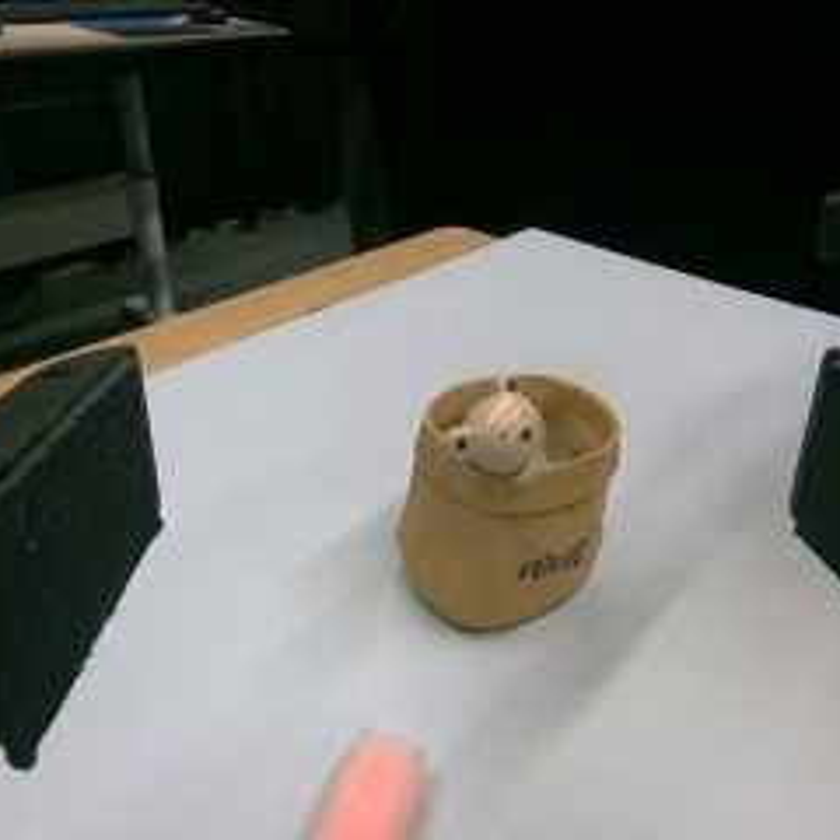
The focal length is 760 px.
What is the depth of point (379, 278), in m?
0.658
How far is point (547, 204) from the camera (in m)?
1.295
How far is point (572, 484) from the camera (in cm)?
27.7
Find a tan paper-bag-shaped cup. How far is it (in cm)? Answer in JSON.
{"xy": [498, 540], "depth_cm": 27.9}
